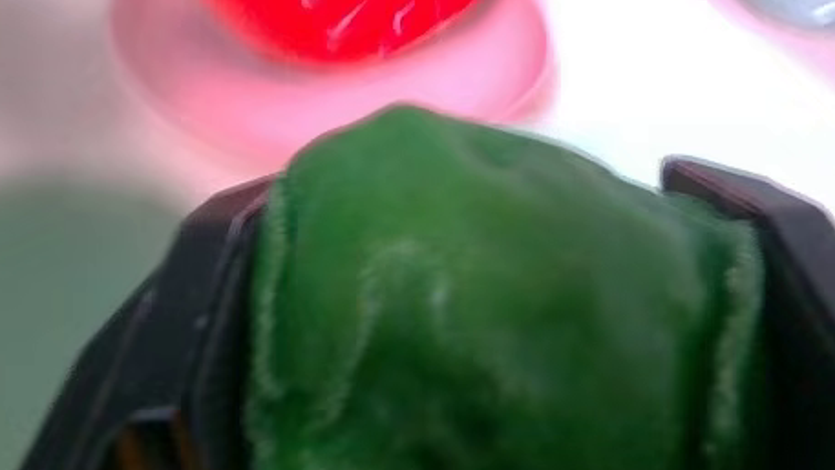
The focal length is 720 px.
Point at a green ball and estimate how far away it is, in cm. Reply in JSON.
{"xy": [507, 384], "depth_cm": 5.9}
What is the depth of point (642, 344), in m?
0.062
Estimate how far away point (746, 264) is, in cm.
6.8
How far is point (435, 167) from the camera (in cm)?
7.0
